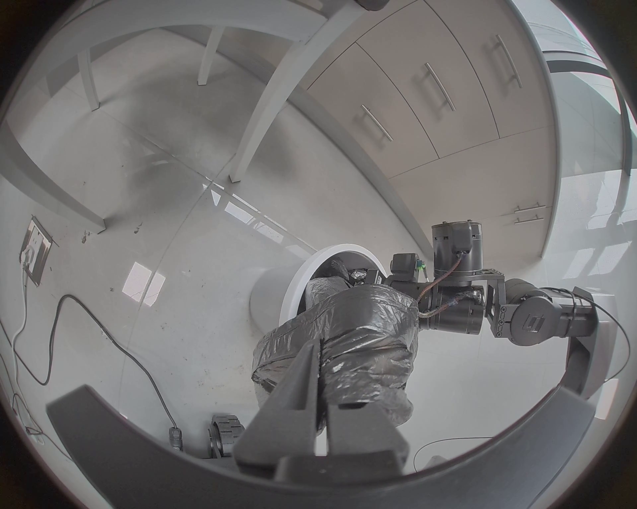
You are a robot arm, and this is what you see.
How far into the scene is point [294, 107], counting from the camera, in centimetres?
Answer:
52.6
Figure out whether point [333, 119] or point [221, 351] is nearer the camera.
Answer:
point [221, 351]
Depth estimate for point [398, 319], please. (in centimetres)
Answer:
9.4
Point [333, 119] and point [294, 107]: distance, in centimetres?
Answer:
16.6
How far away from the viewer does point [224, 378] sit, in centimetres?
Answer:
32.0
